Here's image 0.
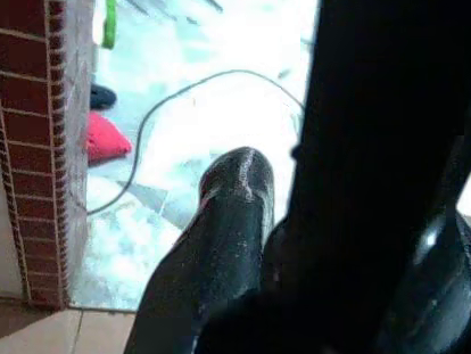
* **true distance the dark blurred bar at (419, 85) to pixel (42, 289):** 89 cm.
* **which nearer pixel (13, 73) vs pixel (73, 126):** Pixel (13, 73).
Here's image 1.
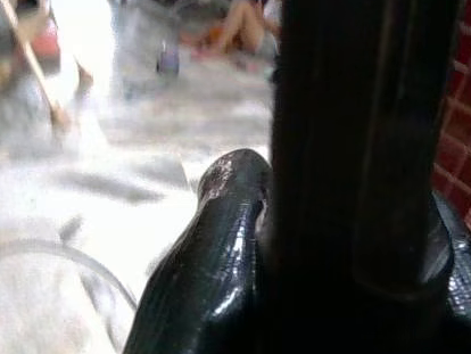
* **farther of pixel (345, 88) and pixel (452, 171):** Pixel (452, 171).
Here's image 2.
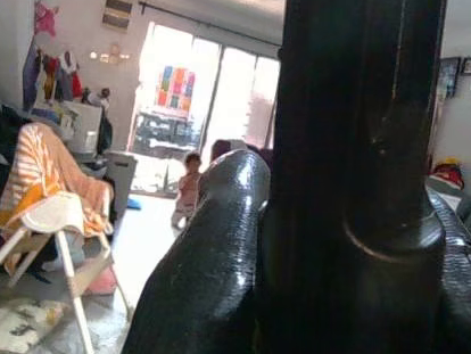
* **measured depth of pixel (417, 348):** 6 cm.
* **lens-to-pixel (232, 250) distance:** 6 cm.
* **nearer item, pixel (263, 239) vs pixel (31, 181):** Pixel (263, 239).
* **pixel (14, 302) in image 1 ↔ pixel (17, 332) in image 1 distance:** 9 cm.
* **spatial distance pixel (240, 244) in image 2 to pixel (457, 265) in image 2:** 3 cm.
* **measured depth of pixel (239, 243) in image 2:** 7 cm.
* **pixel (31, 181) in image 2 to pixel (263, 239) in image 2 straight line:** 185 cm.
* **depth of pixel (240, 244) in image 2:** 7 cm.
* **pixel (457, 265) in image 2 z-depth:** 6 cm.
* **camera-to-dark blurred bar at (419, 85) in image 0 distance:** 5 cm.
